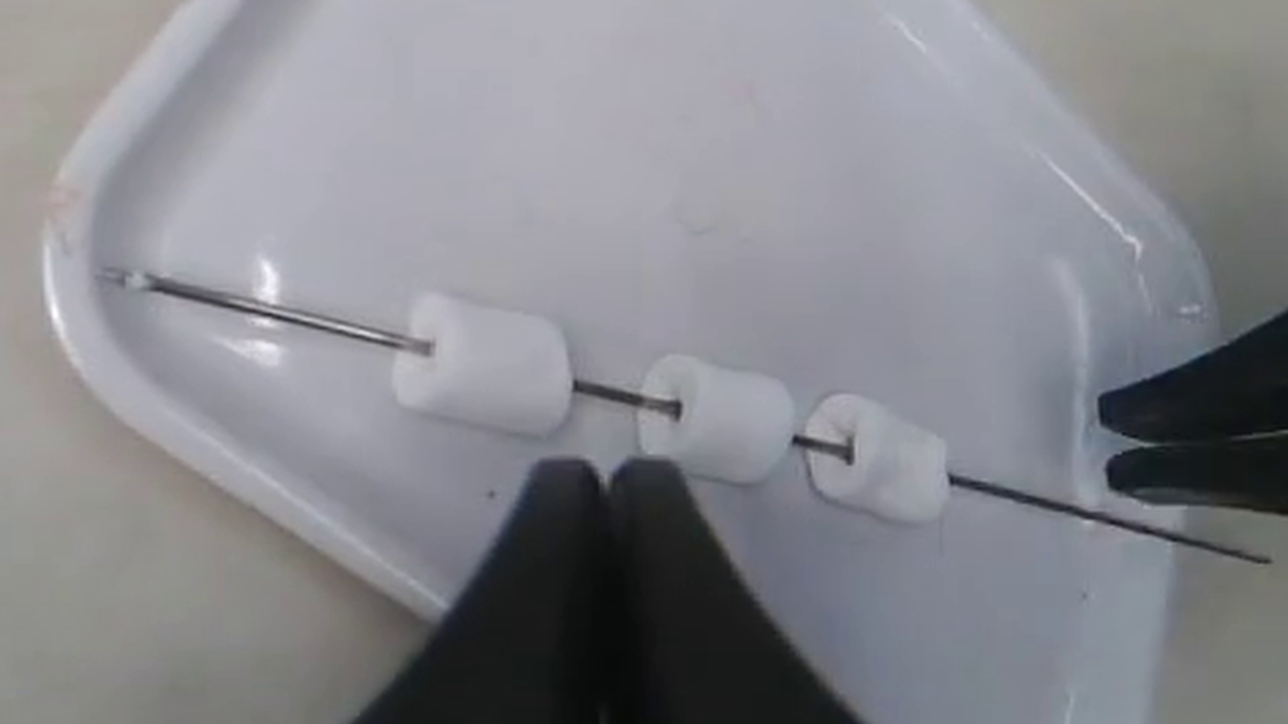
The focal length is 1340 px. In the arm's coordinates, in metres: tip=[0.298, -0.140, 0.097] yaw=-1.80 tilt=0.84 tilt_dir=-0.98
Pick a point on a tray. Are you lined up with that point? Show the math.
Tray: pixel (565, 42)
Where the gripper would land if lowered straight down: (179, 529)
Offset right in the picture ~ 0.070 m
Offset up in the picture ~ 0.091 m
Picture right, in the arm's axes = (cos(yaw), sin(yaw)) = (cos(-1.80), sin(-1.80)) = (-0.227, -0.974)
Picture up, in the arm's axes = (-sin(yaw), cos(yaw)) = (0.974, -0.227)
Move = offset right * picture right + offset up * picture up = 0.070 * (-0.227, -0.974) + 0.091 * (0.974, -0.227) = (0.073, -0.089) m
New position = tip + move = (0.298, -0.140) + (0.073, -0.089) = (0.371, -0.229) m
Length of the move = sqrt(0.073**2 + (-0.089)**2) = 0.115 m
Lined up (within 0.02 m)? 0.115 >= 0.02, so no
